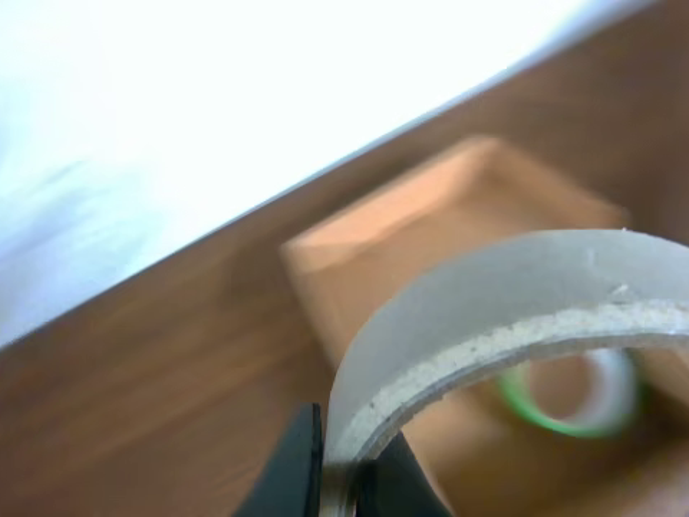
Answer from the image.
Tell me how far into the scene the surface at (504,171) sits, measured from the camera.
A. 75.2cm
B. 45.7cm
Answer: B. 45.7cm
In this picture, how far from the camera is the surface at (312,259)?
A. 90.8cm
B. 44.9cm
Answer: B. 44.9cm
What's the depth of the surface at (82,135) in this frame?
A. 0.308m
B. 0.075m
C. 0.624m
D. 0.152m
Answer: A. 0.308m
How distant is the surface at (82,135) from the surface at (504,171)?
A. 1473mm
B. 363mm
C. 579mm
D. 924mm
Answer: B. 363mm
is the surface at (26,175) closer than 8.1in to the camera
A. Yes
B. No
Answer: B. No
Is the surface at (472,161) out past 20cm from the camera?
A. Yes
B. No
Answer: A. Yes
